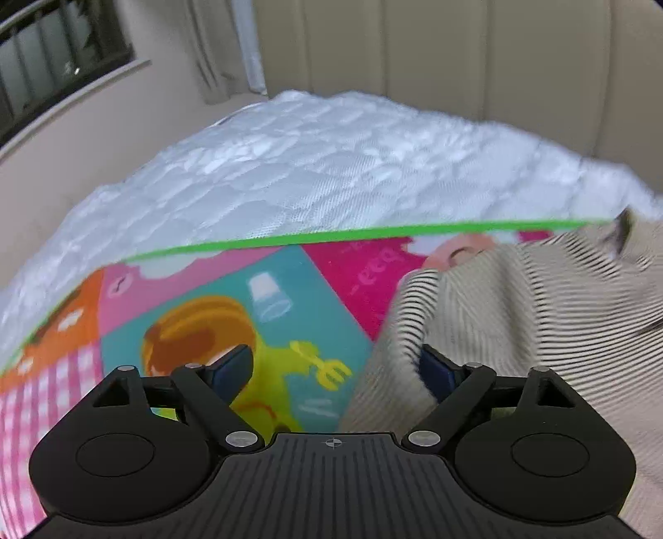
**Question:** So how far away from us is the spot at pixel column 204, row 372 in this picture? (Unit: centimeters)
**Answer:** About 10.0cm from the camera.

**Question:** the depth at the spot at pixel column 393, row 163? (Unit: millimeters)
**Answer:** 345mm, roughly.

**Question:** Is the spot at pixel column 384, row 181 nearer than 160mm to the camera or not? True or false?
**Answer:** false

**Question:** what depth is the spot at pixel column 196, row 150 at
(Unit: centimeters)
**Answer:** Depth: 46.8cm.

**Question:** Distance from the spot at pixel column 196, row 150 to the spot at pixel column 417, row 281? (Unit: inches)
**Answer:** 18.3in

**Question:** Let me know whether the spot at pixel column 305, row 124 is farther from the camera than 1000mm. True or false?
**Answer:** false

